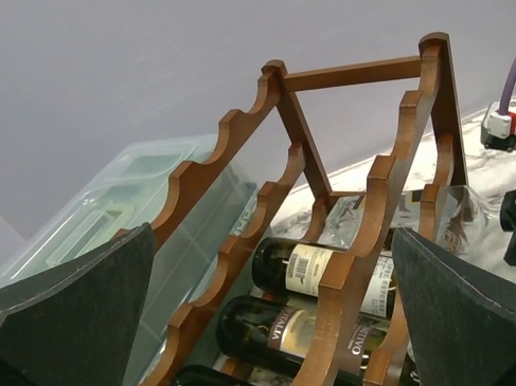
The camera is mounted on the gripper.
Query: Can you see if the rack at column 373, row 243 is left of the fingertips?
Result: No.
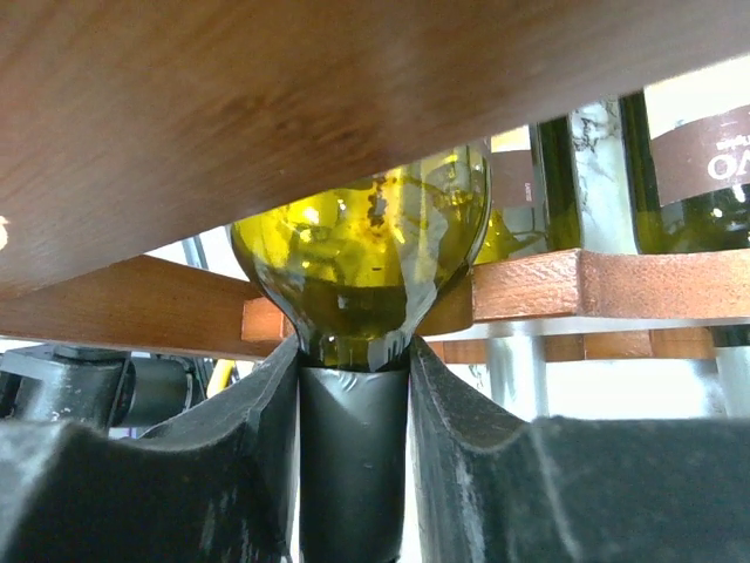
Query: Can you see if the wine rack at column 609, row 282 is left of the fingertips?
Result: No.
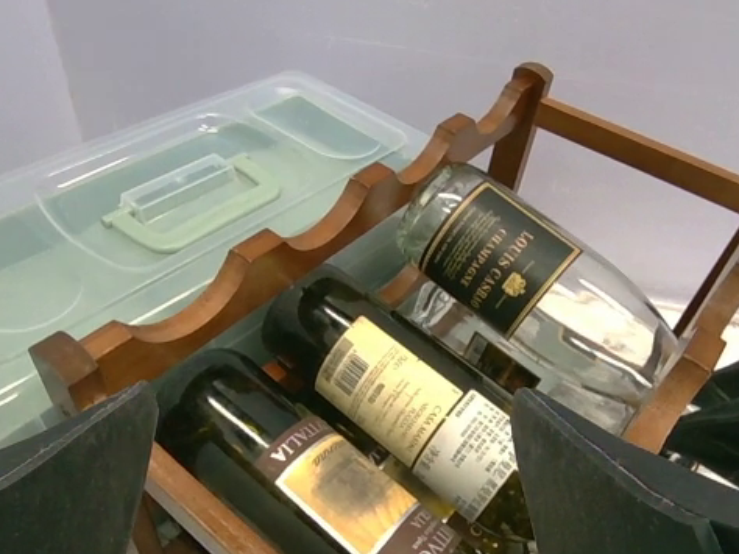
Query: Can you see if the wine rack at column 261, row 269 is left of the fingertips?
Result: Yes.
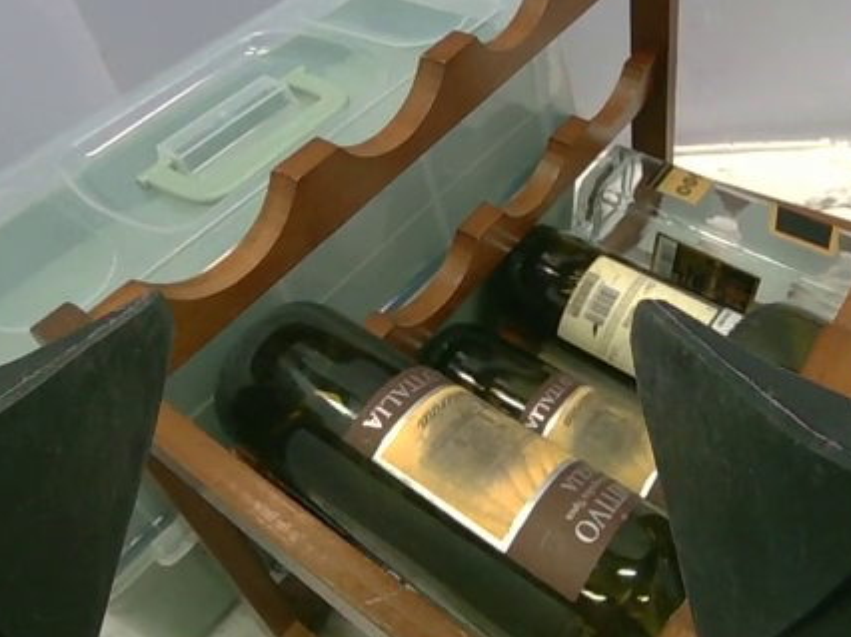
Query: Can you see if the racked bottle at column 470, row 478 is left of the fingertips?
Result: No.
